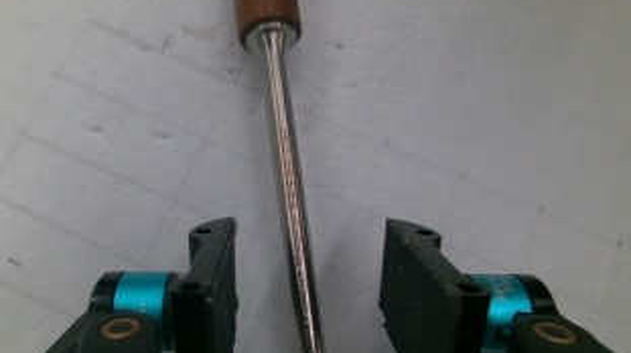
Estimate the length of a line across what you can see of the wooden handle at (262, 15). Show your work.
Physical size: about 1.6 cm
Opposite edges: (238, 18), (299, 12)
Size in the image = sqrt((299 - 238)^2 + (18 - 12)^2) = 61 px
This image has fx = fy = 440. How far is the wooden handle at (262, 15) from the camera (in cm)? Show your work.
Depth = focal length * physical size / size in the image = 440 * 1.6 / 61 = 11.5 cm
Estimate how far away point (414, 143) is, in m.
0.13
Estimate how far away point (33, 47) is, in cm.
13.0
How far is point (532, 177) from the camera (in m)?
0.13
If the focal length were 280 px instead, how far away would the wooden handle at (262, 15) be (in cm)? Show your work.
Depth = focal length * physical size / size in the image = 280 * 1.6 / 61 = 7.3 cm
